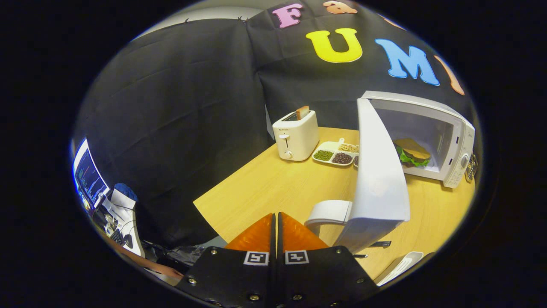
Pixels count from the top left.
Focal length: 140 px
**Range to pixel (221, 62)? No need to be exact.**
approximately 25 in

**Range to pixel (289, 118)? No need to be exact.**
approximately 21 in

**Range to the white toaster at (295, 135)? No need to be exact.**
approximately 18 in

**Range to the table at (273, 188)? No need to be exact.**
approximately 17 in

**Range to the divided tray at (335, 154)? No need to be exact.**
approximately 20 in

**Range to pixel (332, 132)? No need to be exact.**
approximately 27 in

